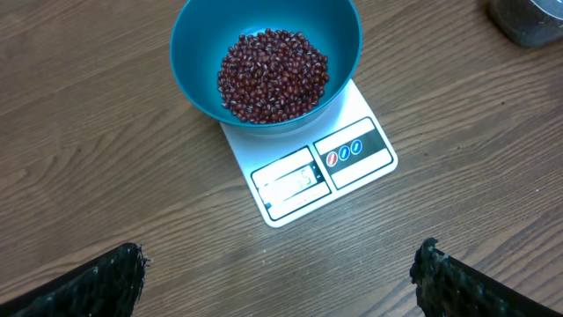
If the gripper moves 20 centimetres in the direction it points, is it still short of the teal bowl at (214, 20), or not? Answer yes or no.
Yes
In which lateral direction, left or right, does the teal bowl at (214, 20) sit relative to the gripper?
Left
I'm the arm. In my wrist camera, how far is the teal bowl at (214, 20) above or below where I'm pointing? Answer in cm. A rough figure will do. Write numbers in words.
Up: seven centimetres
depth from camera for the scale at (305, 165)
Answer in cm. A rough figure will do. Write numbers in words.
Thirty centimetres
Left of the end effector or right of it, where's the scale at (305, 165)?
Right
